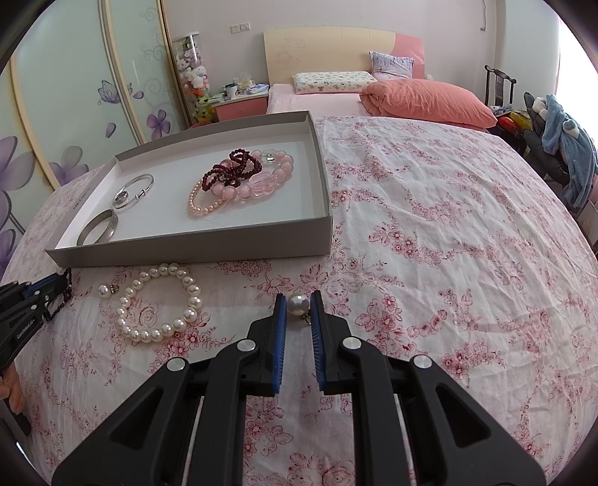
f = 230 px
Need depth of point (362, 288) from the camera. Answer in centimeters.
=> 13.6 cm.
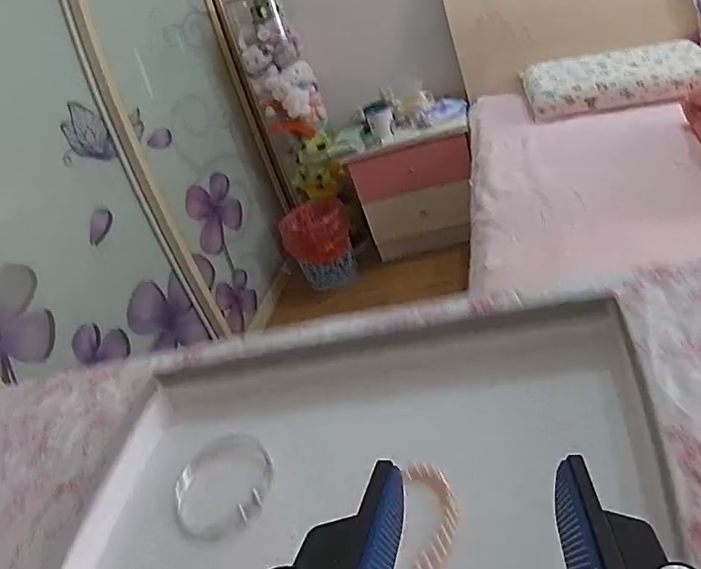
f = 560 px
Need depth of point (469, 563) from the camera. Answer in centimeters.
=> 21.5 cm.
